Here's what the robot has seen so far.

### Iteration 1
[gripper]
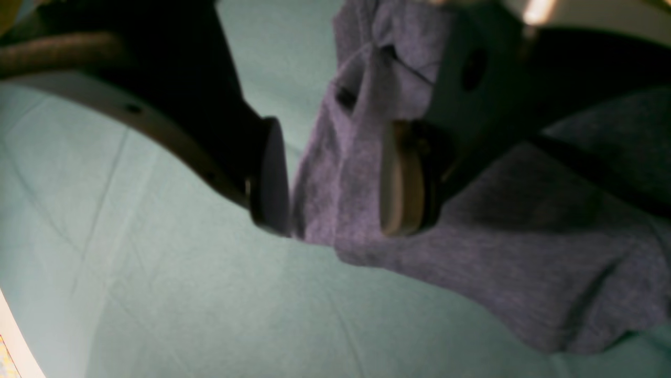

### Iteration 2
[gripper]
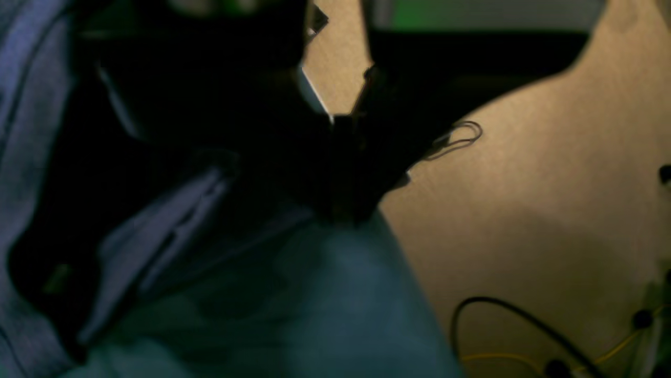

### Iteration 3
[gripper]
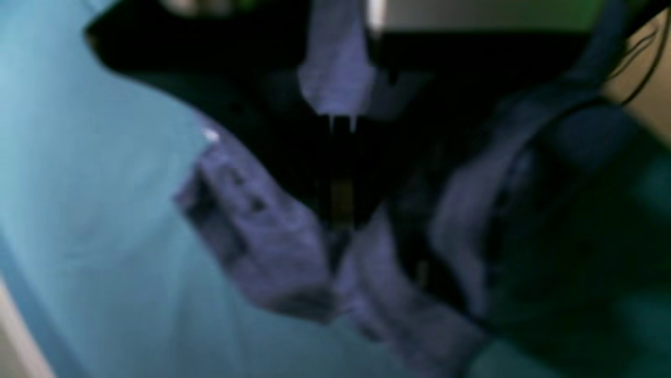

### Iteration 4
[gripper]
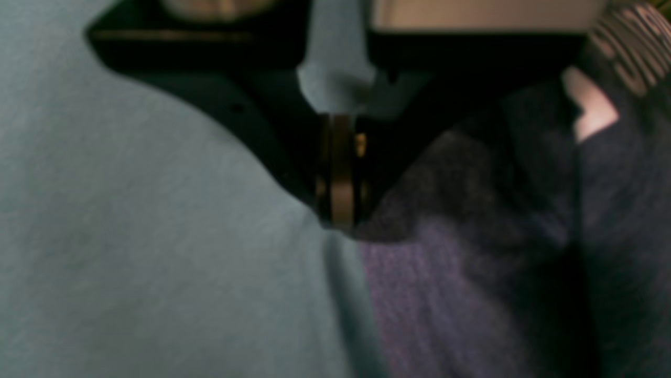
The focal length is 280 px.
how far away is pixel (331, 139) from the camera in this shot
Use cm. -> About 10 cm
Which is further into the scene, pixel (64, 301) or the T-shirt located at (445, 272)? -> The T-shirt located at (445, 272)
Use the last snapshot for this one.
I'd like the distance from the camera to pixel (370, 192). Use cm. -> About 9 cm
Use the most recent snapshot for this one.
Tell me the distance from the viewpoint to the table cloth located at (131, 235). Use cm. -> About 10 cm
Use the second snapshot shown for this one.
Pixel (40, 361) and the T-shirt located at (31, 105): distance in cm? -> About 10 cm
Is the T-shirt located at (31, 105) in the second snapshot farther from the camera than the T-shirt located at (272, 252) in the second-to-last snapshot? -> No
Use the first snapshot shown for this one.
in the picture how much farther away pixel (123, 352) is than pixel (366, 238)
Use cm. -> About 14 cm
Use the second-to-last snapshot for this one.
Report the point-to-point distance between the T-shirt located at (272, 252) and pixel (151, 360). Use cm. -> About 24 cm
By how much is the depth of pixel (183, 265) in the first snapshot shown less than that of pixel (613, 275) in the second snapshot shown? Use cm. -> 71 cm
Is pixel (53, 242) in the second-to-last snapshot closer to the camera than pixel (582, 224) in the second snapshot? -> Yes
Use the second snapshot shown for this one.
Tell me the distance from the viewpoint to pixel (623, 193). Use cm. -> About 99 cm
